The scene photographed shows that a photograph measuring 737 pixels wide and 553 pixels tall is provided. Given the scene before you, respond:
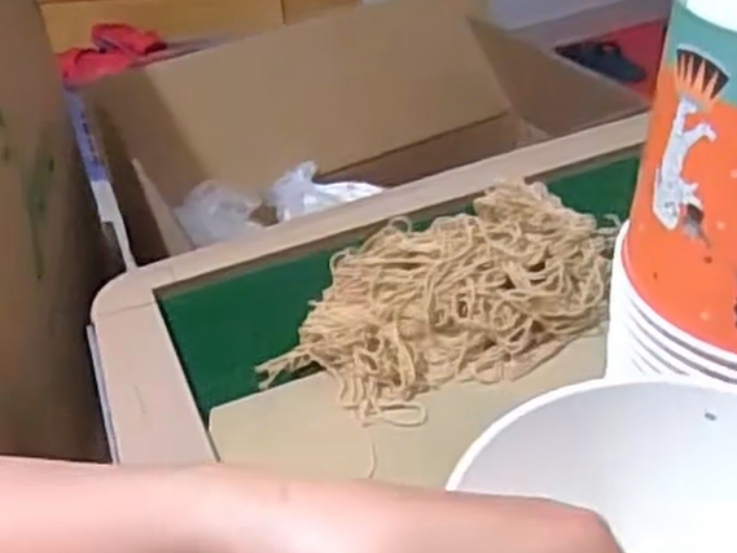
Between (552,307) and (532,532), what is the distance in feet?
1.177

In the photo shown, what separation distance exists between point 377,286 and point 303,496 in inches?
15.09

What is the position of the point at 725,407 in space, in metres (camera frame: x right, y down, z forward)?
(0.138, 0.050, 0.369)

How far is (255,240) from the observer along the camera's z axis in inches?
28.48

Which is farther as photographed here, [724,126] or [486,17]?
[486,17]

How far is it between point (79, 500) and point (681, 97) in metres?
0.273

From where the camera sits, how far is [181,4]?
2.793m

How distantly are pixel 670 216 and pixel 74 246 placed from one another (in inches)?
29.58

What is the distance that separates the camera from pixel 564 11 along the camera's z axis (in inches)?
110.11

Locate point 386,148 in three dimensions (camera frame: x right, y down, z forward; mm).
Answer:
(30, -213, 1563)

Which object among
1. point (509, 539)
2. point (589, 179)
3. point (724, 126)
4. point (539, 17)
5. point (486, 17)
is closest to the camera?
point (509, 539)

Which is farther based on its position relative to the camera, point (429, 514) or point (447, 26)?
point (447, 26)

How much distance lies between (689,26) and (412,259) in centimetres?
28.2

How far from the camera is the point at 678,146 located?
39.3 cm

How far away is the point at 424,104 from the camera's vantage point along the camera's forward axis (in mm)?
1523

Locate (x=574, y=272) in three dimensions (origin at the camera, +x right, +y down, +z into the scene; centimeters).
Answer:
(13.5, -0.3, 62.1)

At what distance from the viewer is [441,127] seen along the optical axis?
1.535 metres

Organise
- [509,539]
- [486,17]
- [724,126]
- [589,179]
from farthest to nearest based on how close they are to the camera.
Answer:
[486,17]
[589,179]
[724,126]
[509,539]

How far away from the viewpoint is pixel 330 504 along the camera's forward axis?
0.253 meters

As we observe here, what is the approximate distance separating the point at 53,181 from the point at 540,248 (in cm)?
54.6

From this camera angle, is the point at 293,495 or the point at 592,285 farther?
the point at 592,285

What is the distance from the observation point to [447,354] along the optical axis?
0.602m

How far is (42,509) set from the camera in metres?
0.298
